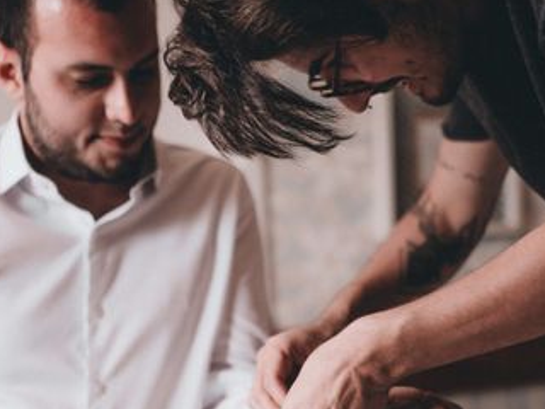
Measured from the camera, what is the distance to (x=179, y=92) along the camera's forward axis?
41.8 inches

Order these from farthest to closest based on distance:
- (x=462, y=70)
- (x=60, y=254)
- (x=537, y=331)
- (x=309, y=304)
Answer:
(x=309, y=304) → (x=60, y=254) → (x=462, y=70) → (x=537, y=331)

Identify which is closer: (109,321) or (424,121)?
(109,321)

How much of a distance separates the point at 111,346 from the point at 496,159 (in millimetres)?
679

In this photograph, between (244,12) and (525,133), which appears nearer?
(244,12)

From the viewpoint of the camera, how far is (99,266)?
1352 millimetres

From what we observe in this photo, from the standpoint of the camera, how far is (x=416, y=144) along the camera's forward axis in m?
2.20

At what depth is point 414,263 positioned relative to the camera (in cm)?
147

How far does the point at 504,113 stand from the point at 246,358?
22.0 inches

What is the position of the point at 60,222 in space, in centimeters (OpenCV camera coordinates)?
(-31, 3, 137)

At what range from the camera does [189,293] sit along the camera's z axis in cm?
141

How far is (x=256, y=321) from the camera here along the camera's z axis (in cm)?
147

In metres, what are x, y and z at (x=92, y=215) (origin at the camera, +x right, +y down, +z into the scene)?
(-0.28, 0.02, 1.42)

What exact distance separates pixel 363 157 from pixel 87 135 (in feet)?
3.10

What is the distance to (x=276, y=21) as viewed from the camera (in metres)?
0.94

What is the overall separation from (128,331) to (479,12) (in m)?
0.67

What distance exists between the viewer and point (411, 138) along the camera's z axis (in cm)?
220

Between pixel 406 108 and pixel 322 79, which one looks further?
pixel 406 108

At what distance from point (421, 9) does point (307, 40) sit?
14cm

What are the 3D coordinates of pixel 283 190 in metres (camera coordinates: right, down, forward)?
(0.03, -0.03, 2.09)

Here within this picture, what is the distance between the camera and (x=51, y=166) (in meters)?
1.40

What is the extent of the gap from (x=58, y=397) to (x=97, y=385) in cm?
6

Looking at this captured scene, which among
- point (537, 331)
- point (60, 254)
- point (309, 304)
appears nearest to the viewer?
point (537, 331)
